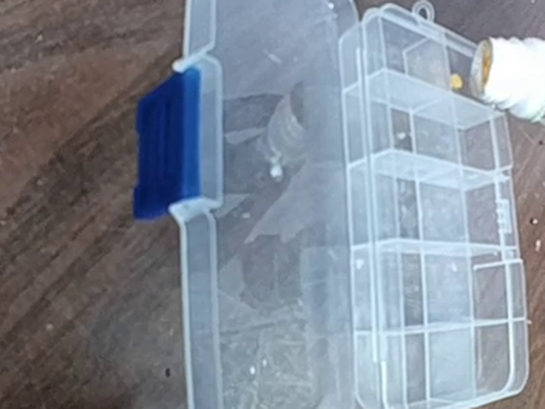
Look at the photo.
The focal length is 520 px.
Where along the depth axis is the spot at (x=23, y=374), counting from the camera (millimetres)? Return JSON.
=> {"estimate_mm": 98}
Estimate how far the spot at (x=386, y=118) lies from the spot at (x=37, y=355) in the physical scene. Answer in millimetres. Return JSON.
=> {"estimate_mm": 115}
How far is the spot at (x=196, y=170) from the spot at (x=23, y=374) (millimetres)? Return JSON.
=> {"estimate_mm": 59}
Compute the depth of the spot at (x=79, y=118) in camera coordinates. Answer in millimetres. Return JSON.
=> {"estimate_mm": 116}
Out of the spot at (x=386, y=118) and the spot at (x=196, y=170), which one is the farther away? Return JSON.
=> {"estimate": "spot at (x=386, y=118)"}
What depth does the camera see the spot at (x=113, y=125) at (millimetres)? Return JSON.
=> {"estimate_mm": 120}
